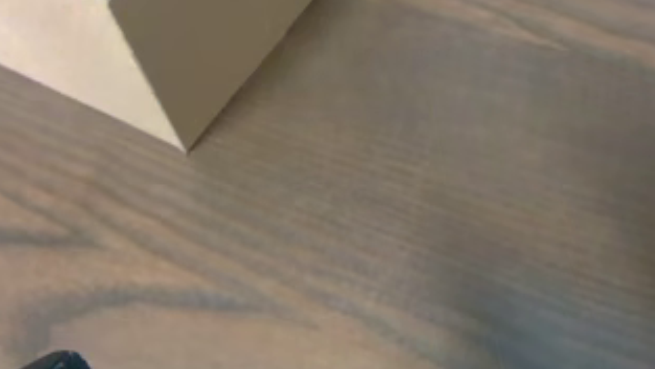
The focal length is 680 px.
The depth of the point at (645, 311) is 10.3 in.
Of the two, the point at (643, 22) and the point at (82, 338), the one nearest the camera is the point at (82, 338).
The point at (618, 315) appears at a camera distance of 10.4 in.
The depth of the point at (277, 263) is 11.7 in.
From the viewpoint of this photo, the point at (612, 313) is 10.4 in away.
The point at (193, 279) sits 11.8 in from the camera.
